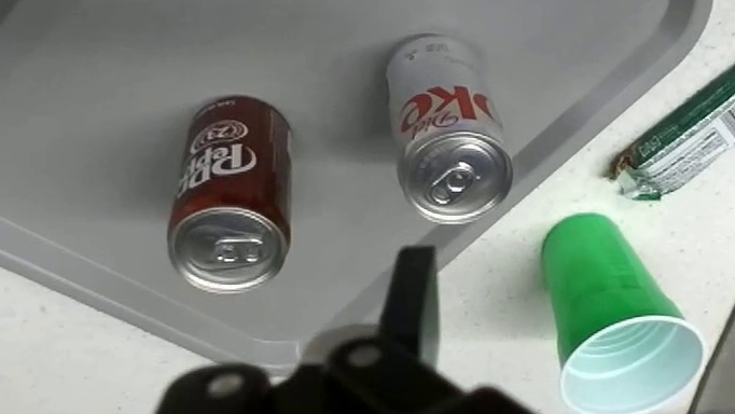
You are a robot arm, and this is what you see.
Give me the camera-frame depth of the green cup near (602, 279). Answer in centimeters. I'd say 47.1 cm.
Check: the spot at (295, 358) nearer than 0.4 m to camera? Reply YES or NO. NO
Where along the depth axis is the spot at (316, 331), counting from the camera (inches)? Depth: 22.8 in.
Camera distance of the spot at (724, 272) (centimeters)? Approximately 57.7 cm.
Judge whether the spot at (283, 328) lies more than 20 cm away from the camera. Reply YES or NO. YES
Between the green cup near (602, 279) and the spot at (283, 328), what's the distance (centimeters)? Roughly 23.1 cm.
